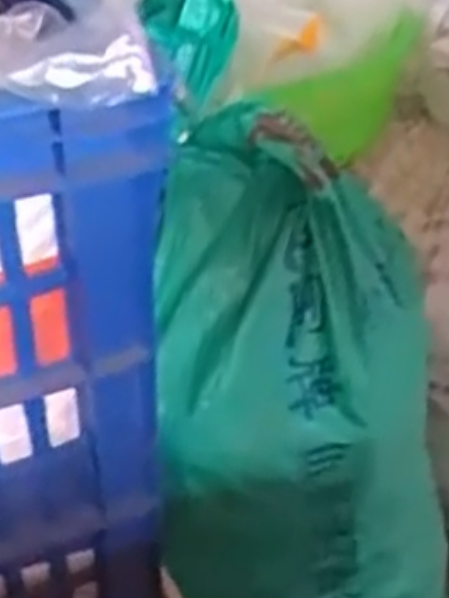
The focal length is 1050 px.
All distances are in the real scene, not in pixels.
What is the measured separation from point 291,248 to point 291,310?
0.149 ft

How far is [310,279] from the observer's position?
759mm

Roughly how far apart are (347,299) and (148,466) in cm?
21.0

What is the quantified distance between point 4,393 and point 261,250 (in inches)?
9.93

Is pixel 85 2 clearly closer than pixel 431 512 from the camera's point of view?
Yes

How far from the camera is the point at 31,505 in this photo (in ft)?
2.070

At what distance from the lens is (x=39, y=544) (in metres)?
0.651

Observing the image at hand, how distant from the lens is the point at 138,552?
732 millimetres

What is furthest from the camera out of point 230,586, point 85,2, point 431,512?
point 431,512

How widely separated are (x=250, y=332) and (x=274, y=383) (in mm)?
41

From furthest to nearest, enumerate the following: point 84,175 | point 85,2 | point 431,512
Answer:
point 431,512 → point 85,2 → point 84,175

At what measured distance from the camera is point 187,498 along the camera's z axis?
2.531 ft

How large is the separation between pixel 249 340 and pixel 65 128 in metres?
0.311

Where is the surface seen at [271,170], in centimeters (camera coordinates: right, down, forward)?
(3.3, -8.8, 74.0)

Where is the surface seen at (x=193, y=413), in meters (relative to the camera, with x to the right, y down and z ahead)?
(-0.023, 0.083, 0.757)

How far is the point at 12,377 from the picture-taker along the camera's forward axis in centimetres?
56.9

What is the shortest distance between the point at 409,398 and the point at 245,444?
16.5 centimetres

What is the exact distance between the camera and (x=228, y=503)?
77.9 centimetres

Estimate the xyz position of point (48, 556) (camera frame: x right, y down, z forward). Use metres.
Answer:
(-0.113, 0.165, 0.666)

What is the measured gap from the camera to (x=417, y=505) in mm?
930

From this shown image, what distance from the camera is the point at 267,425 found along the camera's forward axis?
0.762 meters

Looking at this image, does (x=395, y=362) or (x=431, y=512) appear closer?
(x=395, y=362)

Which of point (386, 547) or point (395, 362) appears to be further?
point (386, 547)
